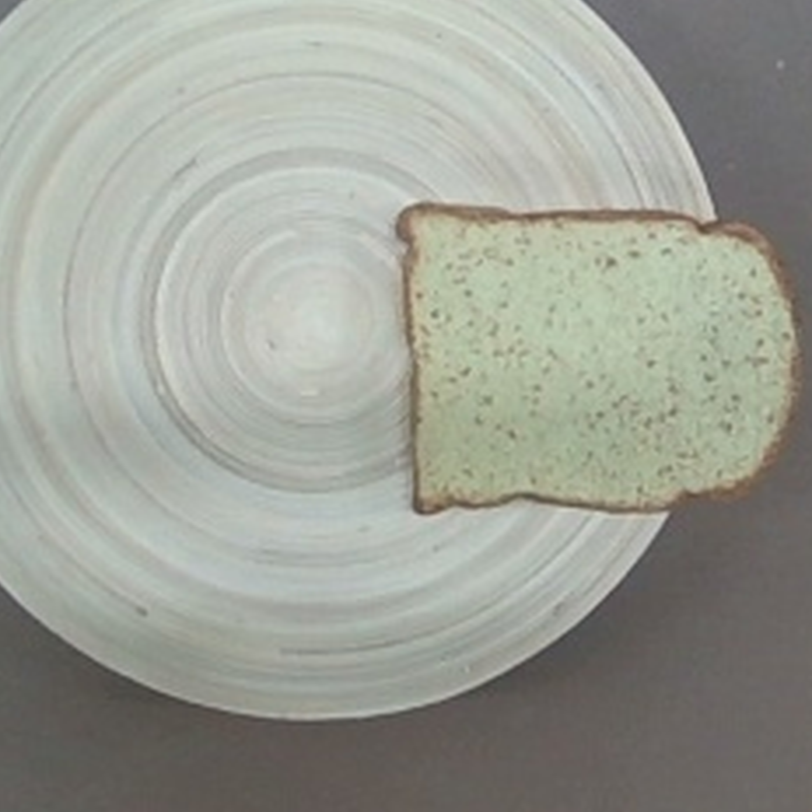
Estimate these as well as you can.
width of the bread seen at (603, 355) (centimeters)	13.8
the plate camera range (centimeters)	50.9
